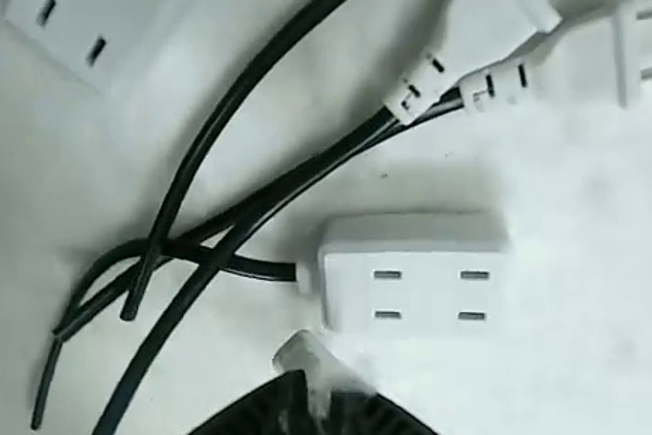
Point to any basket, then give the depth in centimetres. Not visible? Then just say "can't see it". can't see it
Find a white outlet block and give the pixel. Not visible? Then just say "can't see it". (412,271)
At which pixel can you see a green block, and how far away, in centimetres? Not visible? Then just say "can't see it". can't see it
